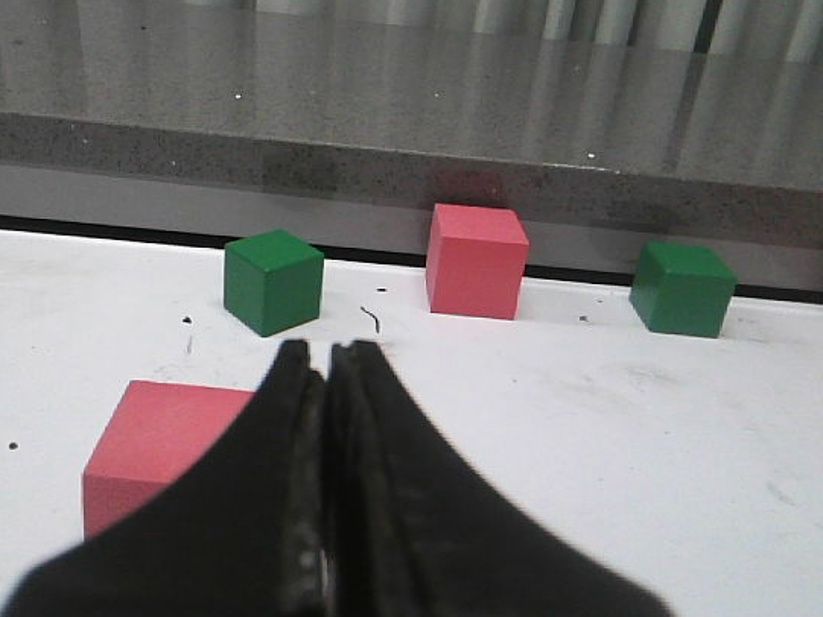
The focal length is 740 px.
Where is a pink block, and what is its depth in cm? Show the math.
Position in the image: (479, 243)
Edges: (471, 315), (482, 207)
Size in pixels = √((482 - 471)² + (315 - 207)²) = 109 px
Actual size ≈ 8.1 cm
Distance from the camera = focal length × actual size / size in pixels = 740 × 8.1 / 109 = 55.0 cm
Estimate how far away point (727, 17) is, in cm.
111.9
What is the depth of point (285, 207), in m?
0.585
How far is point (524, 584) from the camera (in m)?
0.060
